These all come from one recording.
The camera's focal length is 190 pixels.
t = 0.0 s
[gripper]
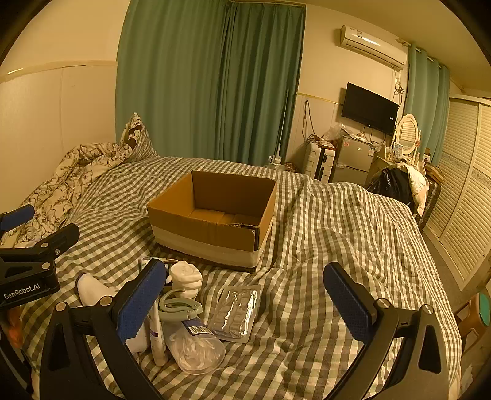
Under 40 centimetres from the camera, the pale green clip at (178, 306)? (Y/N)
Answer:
Y.
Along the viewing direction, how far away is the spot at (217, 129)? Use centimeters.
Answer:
229.2
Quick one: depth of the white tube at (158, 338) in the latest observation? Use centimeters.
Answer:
16.8
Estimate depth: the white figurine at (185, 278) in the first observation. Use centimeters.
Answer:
25.7
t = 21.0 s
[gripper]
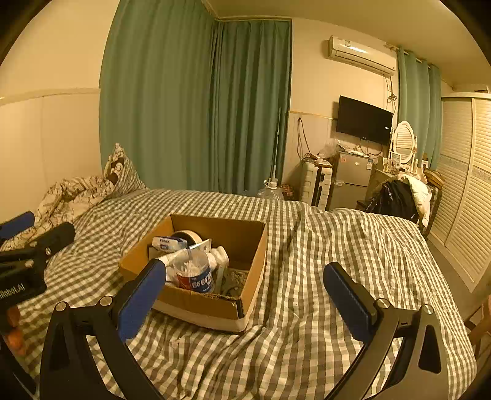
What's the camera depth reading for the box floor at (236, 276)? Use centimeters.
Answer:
37.2
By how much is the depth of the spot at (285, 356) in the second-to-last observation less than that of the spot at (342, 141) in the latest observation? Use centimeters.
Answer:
177.5
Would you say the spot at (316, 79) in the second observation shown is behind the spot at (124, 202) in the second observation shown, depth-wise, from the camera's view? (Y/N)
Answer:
Y.
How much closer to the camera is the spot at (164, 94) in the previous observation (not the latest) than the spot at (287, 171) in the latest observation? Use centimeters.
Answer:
114.8
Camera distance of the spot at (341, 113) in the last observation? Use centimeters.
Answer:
178.7
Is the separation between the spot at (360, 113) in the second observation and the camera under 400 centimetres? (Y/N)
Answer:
Y.
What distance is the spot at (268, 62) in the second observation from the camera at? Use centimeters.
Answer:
183.4
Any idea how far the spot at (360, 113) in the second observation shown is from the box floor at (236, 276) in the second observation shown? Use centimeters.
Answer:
228.3
